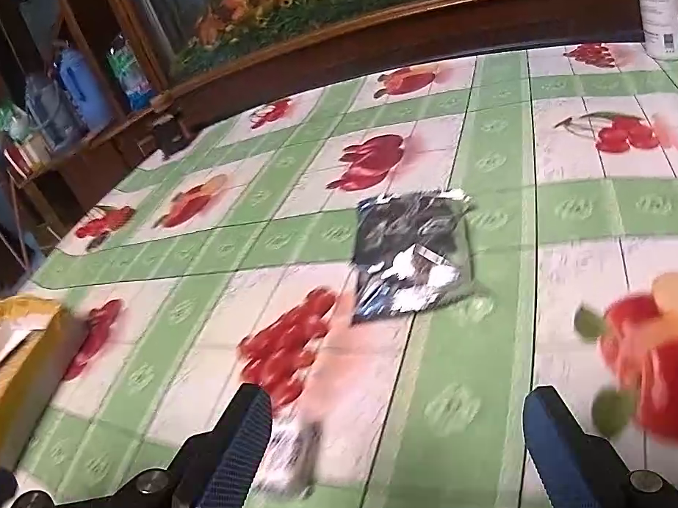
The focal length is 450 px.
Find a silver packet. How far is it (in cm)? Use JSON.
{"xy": [411, 252], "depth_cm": 22.4}
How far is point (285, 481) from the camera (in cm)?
16.1
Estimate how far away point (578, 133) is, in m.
0.306
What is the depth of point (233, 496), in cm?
8.5
